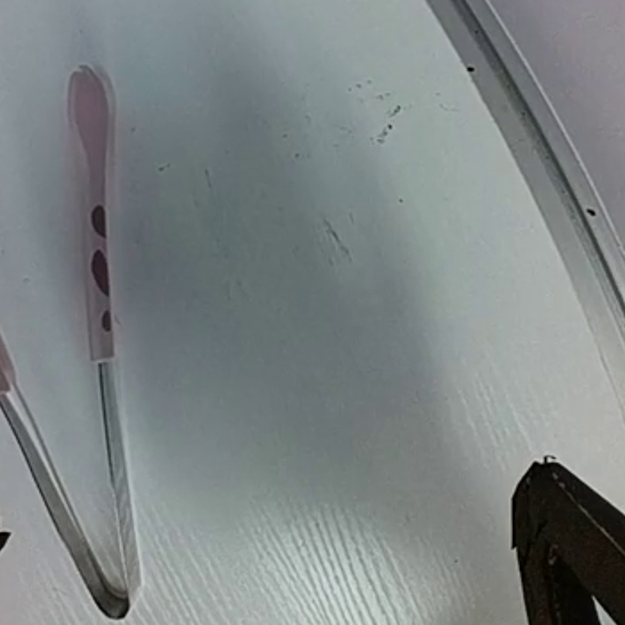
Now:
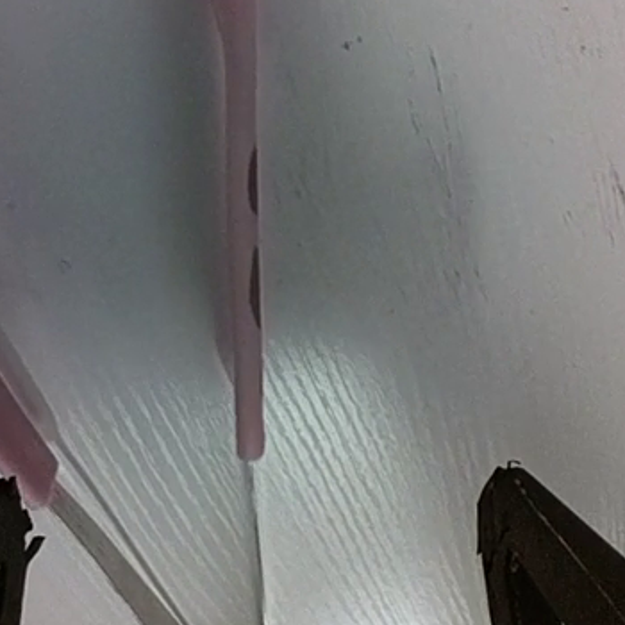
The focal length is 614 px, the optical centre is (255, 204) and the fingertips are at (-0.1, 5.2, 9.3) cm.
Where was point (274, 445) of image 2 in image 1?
[124, 359]
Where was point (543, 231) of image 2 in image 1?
[280, 258]
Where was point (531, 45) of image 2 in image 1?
[263, 158]
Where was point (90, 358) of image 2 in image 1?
[33, 329]
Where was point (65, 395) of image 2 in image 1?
[19, 354]
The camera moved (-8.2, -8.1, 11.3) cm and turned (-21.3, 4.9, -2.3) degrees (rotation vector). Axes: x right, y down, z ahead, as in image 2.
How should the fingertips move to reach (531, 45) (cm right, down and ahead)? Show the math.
Match in image 1: (263, 158)
Lens distortion: too large to triangulate
Depth by eye ≈ 13.3 cm
Right of the camera ≈ 6.6 cm
Down from the camera ≈ -3.8 cm
From the fingertips = (right, down, depth) - fingertips = (6.6, -3.8, 13.3) - (-0.1, 5.2, 9.3) = (6.7, -9.0, 4.0) cm
Between the fingers? no
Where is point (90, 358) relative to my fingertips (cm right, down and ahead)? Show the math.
Match in image 1: (33, 329)
Lens distortion: large, but it has little effect on this depth
Without the rotation = (33, 329) rotated by (21.3, -4.9, 2.3) degrees = (-28, 88)
Shift in y = 88 - 358 = -270 px
Pixels from centre = 88 - 204 = -116 px
Depth = (focal length · move down - pixels from centre · move ahead) / shift = (614 · (-8.1) - (-116) · 11.3) / (-270) = (-4973.4 - (-1310.8)) / (-270) = -3662.6 / (-270) = 13.6 cm
Right of the camera ≈ -3.8 cm
Down from the camera ≈ 3.6 cm
From the fingertips = (right, down, depth) - fingertips = (-3.8, 3.6, 13.6) - (-0.1, 5.2, 9.3) = (-3.7, -1.6, 4.3) cm
Between the fingers? no
